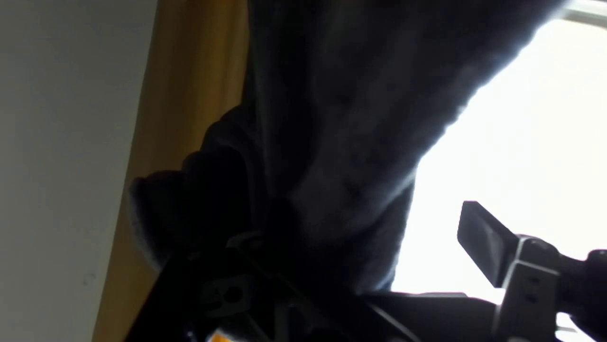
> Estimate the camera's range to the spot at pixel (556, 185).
1.005 m.
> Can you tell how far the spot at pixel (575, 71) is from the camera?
1.030 m.
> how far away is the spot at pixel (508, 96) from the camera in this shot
1.018 m.
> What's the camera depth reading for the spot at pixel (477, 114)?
1.013 m.
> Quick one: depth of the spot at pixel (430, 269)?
0.990 m.
